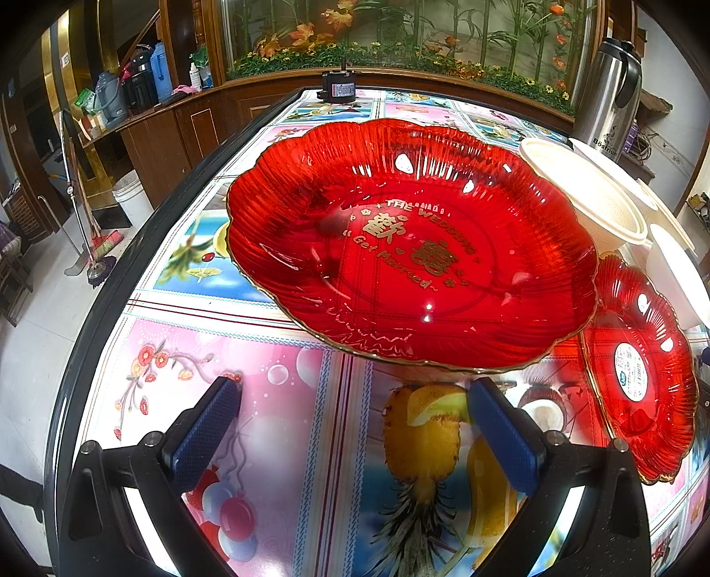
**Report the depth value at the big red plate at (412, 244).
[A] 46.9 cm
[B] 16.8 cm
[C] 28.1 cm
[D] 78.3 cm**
[B]

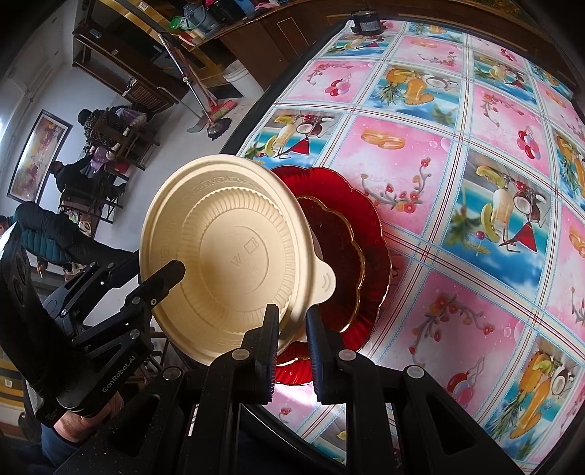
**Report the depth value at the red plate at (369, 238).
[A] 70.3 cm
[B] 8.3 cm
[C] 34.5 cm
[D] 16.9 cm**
[D]

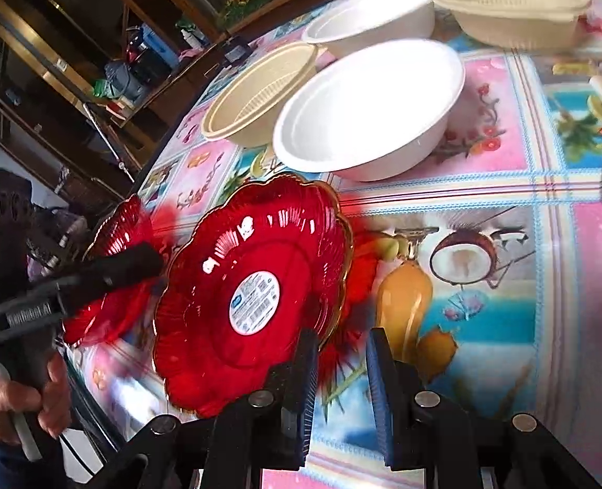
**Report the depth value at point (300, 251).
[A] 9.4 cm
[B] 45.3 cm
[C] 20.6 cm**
[C]

